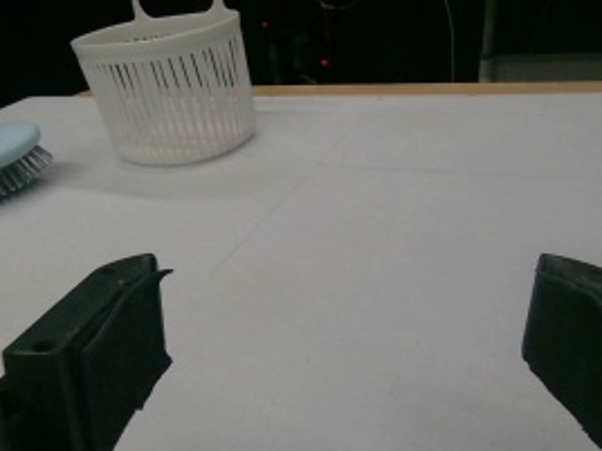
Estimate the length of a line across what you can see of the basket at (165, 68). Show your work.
True size ≈ 11.7 cm
Edges: (92, 93), (245, 67)
Size in pixels = √((245 − 92)² + (93 − 67)²) = 155 px
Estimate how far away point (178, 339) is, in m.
0.218
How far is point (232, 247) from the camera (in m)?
0.275
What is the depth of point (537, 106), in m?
0.381
